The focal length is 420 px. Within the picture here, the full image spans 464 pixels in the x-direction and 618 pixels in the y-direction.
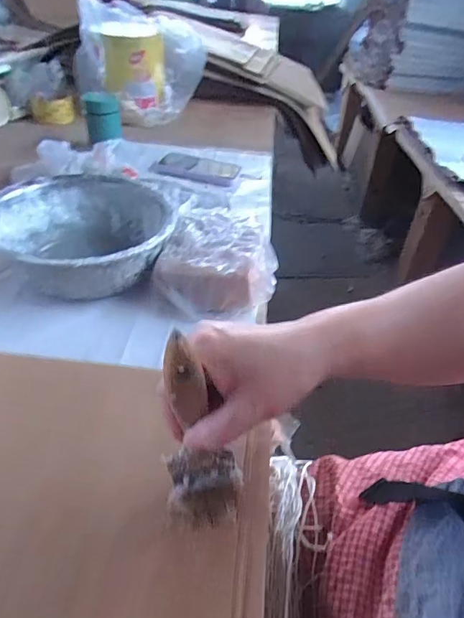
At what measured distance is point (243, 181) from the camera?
2.689 ft

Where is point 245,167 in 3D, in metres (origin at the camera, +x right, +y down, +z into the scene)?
(0.027, -0.269, 0.860)

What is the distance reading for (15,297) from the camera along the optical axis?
490 mm

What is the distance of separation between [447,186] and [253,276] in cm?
101.4

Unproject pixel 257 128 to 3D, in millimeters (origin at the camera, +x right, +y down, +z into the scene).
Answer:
(70, -478, 1202)

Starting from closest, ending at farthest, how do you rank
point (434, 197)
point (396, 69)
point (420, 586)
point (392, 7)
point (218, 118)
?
point (420, 586) → point (218, 118) → point (434, 197) → point (396, 69) → point (392, 7)

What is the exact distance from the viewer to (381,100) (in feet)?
6.580

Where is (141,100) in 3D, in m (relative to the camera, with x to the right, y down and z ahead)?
(-0.209, -0.476, 1.051)

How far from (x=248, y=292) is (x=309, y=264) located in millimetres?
1375

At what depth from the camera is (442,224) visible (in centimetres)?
130.0

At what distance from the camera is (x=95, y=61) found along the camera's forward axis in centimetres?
102.6

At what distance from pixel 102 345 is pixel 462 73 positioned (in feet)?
7.175

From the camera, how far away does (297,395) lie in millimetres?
251

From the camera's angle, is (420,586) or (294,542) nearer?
(420,586)

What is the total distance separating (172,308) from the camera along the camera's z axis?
50.2cm

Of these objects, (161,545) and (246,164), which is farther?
(246,164)

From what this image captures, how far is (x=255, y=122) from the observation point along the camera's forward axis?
3.870 ft

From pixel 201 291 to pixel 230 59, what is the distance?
0.978 metres

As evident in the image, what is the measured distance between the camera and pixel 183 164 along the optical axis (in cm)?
84.6

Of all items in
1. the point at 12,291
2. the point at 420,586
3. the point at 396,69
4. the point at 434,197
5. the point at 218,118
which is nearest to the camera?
the point at 420,586

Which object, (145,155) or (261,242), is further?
(145,155)

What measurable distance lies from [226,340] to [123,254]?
0.248 meters

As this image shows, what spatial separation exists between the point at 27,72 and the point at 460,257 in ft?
4.221
